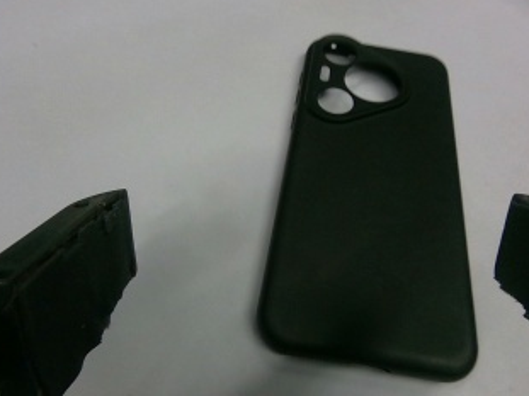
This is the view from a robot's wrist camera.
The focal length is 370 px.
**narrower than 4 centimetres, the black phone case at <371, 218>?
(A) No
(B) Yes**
(A) No

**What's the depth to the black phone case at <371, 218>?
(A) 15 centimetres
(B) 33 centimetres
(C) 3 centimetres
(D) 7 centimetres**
(A) 15 centimetres

